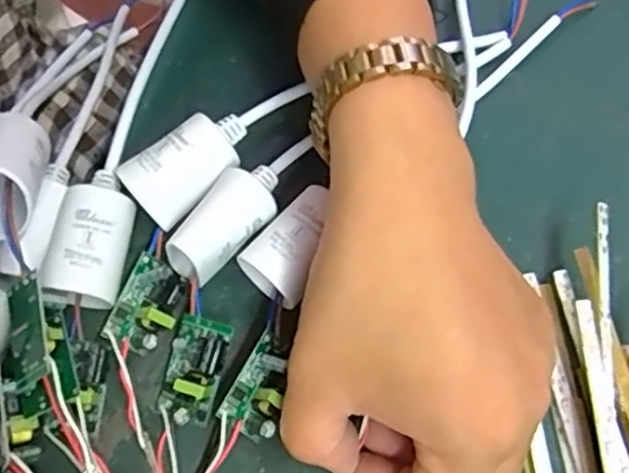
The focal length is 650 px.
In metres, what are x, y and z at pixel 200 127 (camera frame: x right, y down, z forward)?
(-0.045, -0.043, 0.259)

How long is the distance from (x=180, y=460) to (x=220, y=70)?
17.0cm

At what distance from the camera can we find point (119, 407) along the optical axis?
246 millimetres

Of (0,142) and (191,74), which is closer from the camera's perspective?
(0,142)

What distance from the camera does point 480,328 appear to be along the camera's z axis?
187mm

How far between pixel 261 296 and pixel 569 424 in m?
0.12

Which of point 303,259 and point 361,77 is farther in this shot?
point 303,259

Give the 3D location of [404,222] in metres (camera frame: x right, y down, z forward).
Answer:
(0.026, -0.004, 0.189)

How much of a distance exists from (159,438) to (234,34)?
180 millimetres

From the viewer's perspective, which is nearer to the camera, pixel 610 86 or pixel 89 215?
pixel 89 215

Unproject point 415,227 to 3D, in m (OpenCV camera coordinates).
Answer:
(0.029, -0.003, 0.189)

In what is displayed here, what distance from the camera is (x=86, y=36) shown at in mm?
344

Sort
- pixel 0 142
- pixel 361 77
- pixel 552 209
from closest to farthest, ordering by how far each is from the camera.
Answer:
pixel 361 77 < pixel 0 142 < pixel 552 209

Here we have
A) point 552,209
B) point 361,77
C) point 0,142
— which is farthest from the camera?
point 552,209

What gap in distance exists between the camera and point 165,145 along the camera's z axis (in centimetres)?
25.7

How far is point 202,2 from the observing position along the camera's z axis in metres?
0.30

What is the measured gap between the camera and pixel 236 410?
0.755 ft

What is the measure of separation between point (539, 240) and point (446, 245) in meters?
0.10

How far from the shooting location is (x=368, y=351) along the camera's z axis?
7.40 inches

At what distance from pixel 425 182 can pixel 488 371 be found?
5.9 centimetres

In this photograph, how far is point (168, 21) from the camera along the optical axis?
0.30 m

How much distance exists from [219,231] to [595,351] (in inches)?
5.59

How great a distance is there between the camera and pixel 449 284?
0.612ft
